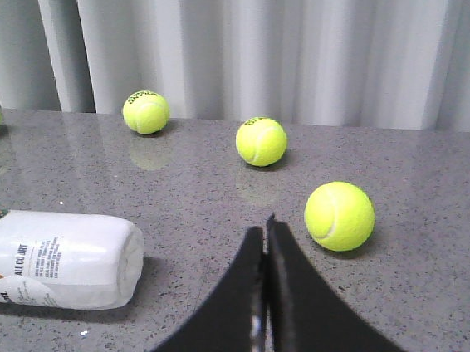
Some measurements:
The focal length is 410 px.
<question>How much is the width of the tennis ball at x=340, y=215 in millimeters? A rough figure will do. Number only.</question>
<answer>65</answer>
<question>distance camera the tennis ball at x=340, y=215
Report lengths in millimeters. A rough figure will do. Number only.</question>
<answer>373</answer>
